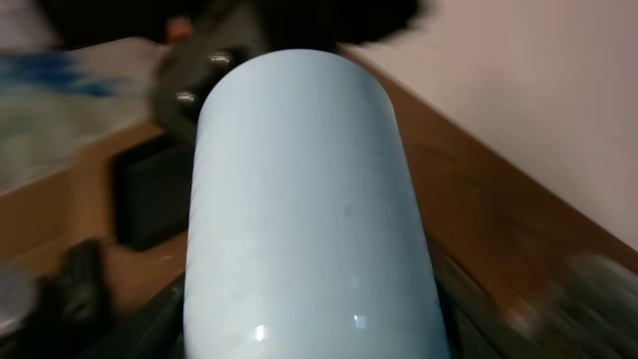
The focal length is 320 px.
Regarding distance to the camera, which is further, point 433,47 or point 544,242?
point 433,47

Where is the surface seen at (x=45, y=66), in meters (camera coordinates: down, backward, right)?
(-0.259, -0.744, -0.628)

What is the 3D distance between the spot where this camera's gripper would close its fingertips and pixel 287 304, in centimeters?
2.7

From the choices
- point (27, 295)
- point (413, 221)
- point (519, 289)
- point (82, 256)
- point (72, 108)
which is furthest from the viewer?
point (72, 108)

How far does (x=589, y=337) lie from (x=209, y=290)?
1.633 feet

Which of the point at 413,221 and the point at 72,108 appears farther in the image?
the point at 72,108

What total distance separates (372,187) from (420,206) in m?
0.503

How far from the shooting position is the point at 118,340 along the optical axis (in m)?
0.075

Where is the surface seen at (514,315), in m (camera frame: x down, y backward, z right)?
(0.029, -0.067, 0.042)

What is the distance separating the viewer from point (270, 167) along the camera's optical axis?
0.085 meters

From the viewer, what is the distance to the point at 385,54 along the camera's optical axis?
0.804 metres

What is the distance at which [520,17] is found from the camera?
17.90 inches

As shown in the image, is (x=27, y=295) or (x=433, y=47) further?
(x=433, y=47)

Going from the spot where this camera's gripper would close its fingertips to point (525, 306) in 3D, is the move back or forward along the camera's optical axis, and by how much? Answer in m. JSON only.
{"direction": "forward", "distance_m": 0.336}

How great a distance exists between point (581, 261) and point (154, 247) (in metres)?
0.689

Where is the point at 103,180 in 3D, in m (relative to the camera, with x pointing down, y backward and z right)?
(0.007, -0.742, -0.491)

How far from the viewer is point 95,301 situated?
50.9cm

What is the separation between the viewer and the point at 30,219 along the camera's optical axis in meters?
0.882

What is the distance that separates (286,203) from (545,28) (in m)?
0.516

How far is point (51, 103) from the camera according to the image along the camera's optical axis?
0.793 meters

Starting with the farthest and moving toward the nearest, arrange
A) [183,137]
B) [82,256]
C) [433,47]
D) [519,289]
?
[433,47], [82,256], [519,289], [183,137]

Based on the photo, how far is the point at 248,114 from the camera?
9.4 cm

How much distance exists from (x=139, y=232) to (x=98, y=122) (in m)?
0.437

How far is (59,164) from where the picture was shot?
877mm

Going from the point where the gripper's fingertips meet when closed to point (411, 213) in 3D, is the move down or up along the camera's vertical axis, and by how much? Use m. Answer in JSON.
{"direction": "up", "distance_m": 0.024}

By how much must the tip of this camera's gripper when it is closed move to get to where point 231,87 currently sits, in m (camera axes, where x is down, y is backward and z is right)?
(-0.064, -0.008, -0.026)

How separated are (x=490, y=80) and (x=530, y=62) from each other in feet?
0.263
